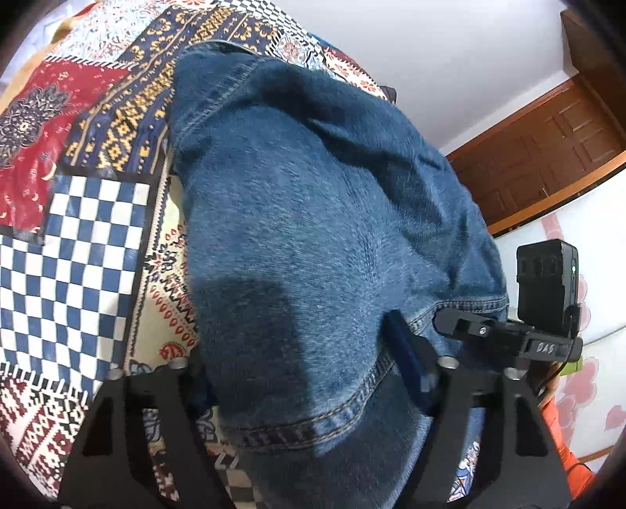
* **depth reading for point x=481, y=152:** 155.5 centimetres
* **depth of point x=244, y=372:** 6.9 centimetres
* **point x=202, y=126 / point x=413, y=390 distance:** 15.9 centimetres
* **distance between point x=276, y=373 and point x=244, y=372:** 1.1 centimetres
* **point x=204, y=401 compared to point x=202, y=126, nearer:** Point x=204, y=401
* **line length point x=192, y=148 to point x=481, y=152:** 221.7 centimetres
